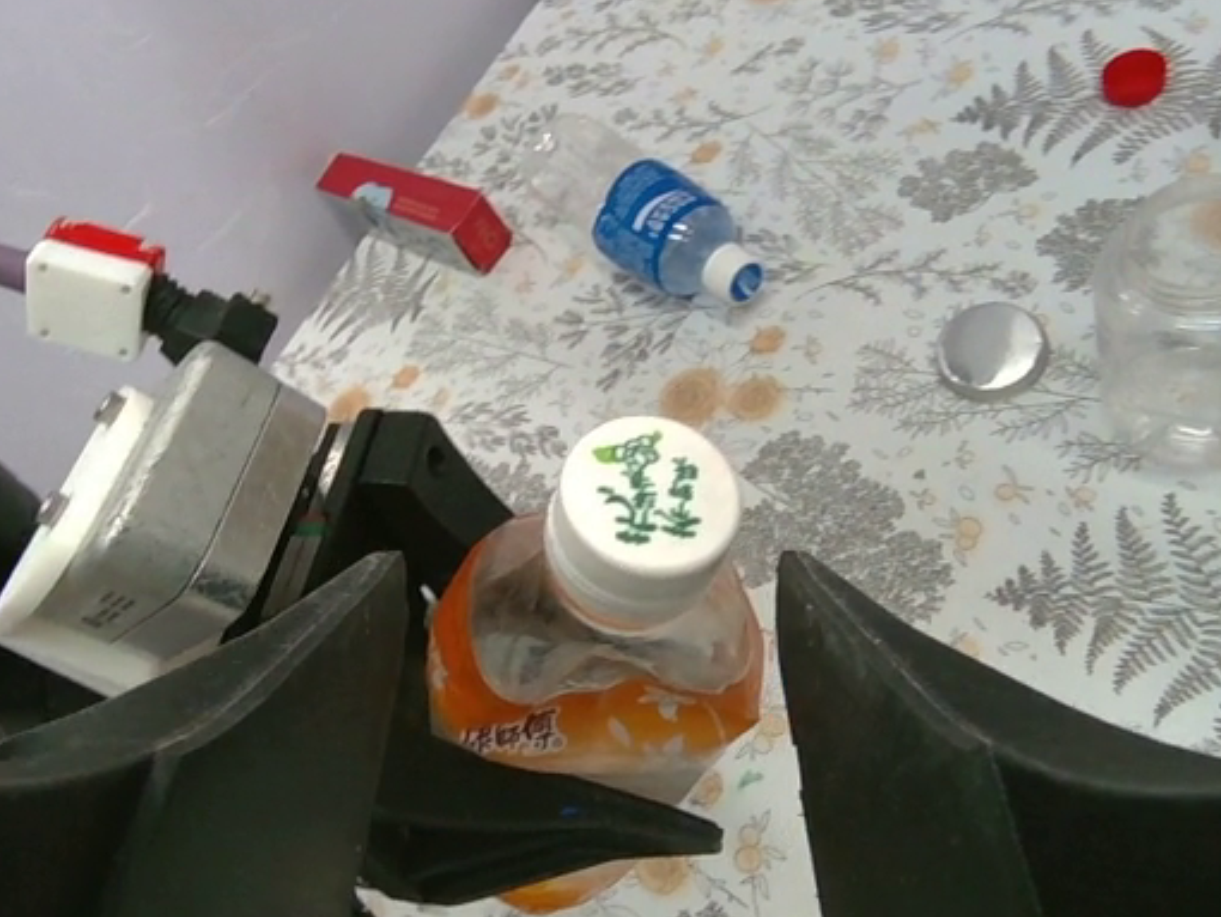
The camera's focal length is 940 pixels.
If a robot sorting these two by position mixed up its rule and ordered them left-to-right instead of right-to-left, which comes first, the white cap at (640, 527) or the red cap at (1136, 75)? the white cap
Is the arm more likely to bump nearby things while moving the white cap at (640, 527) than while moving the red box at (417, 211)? no
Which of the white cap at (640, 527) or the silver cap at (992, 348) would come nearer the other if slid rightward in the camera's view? the white cap
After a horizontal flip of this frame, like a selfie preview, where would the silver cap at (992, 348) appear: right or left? left
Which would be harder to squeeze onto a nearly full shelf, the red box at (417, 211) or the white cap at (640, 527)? the red box
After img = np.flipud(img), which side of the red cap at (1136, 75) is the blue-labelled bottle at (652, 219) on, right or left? left
